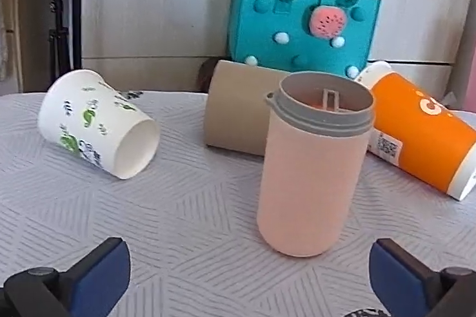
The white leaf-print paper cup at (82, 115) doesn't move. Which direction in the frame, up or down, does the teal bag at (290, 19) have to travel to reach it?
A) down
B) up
A

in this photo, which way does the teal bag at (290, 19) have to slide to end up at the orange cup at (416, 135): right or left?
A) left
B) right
B

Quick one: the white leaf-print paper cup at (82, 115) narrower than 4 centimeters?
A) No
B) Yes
A

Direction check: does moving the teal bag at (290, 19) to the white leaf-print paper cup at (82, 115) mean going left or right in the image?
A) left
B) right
A

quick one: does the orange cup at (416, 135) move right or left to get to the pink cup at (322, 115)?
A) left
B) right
A

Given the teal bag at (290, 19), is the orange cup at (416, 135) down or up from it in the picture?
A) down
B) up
A

